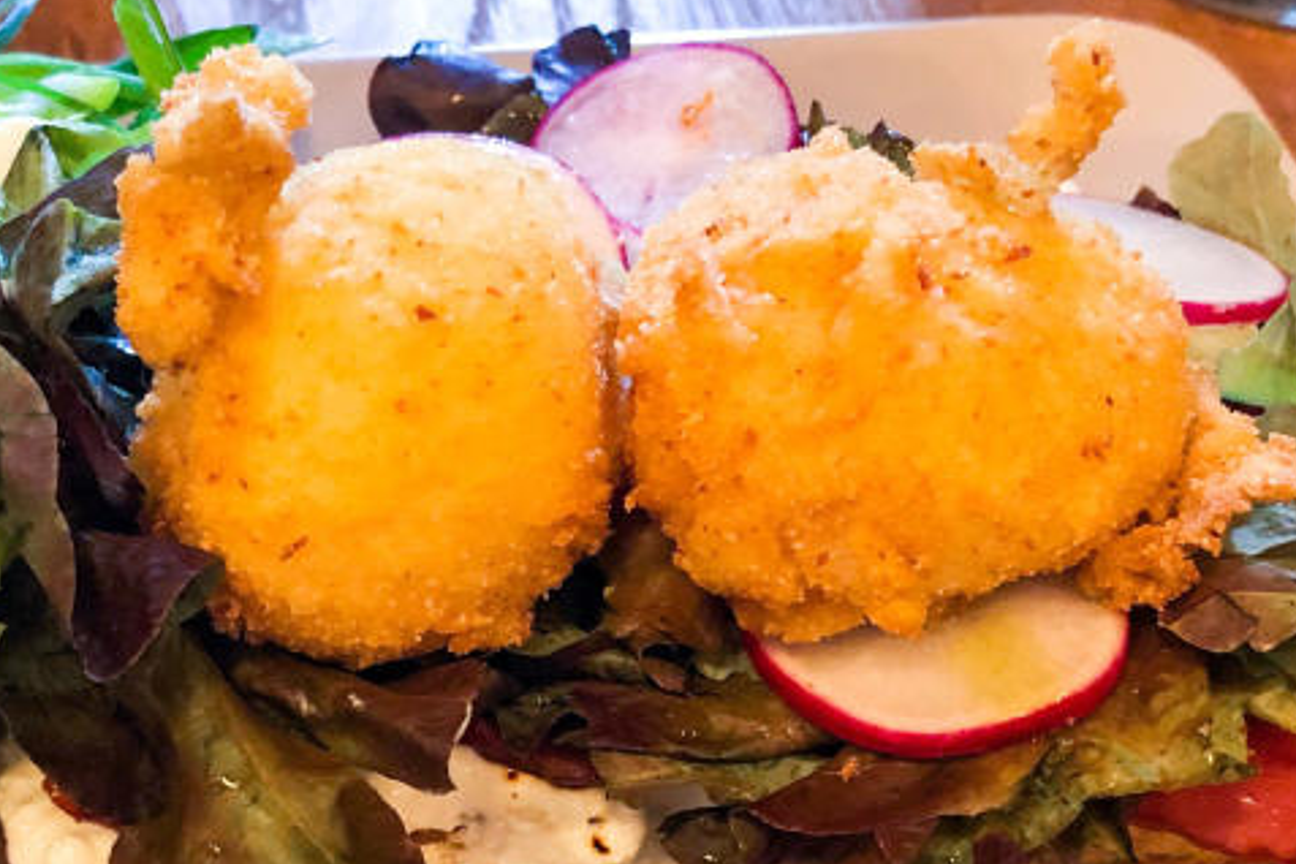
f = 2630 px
10 cm — is the sliced radish at (957, 672) closer than that to the camera?
Answer:
Nope
Estimate the camera's range to the open-faced sandwich.
Answer:
26.1 cm
What's the depth to point (900, 387)?
Answer:
25.7 cm
Please give distance of the open-faced sandwich at (357, 550) from the sliced radish at (957, 672).
Answer:
6.3 cm
So how far away from us is point (58, 819) in this picture?
Answer:
27.3 cm
How far apart, point to point, are point (835, 710) and point (1156, 362)?
Answer:
4.7 cm
